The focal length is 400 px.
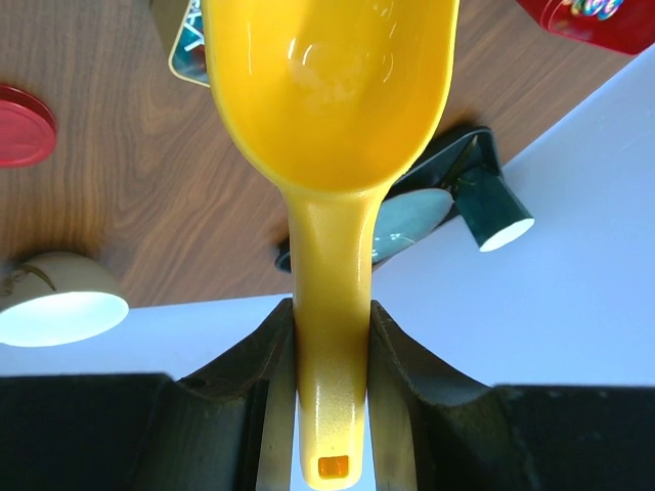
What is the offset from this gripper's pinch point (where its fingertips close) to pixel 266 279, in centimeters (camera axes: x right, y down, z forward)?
(-11.3, 2.8, 52.1)

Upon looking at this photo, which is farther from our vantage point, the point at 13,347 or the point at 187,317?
the point at 187,317

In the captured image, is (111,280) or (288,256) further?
(288,256)

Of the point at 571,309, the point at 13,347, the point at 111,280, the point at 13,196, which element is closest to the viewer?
the point at 13,196

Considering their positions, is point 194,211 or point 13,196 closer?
point 13,196

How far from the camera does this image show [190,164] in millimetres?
373

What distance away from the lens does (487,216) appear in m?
0.57

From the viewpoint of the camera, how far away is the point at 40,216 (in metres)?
0.35

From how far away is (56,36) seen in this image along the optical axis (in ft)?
0.78

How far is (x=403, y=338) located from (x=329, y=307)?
24 millimetres

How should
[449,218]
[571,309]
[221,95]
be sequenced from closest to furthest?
[221,95], [571,309], [449,218]

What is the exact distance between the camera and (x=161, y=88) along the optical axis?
0.963 ft

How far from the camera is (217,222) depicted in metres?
0.47

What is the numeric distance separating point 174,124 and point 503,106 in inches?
15.26

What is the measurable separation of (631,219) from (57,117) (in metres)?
0.65

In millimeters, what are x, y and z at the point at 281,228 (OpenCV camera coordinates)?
(-72, -31, 543)

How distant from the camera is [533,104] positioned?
522mm

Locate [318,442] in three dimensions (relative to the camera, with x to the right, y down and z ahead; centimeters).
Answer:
(-0.5, 5.9, 12.4)

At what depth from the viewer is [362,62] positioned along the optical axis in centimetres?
11.2

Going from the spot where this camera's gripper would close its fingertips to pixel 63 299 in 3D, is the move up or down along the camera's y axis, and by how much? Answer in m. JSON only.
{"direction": "down", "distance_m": 0.026}

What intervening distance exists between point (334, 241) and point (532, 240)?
0.60m

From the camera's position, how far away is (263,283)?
68.2 centimetres

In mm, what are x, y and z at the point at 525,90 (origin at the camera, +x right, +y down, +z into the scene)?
(231, -197, 486)

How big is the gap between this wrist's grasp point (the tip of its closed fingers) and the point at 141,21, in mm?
224

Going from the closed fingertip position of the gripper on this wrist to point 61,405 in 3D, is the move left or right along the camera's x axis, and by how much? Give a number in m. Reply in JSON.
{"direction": "left", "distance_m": 0.021}

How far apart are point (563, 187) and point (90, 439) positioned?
0.68 metres

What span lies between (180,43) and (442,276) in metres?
0.61
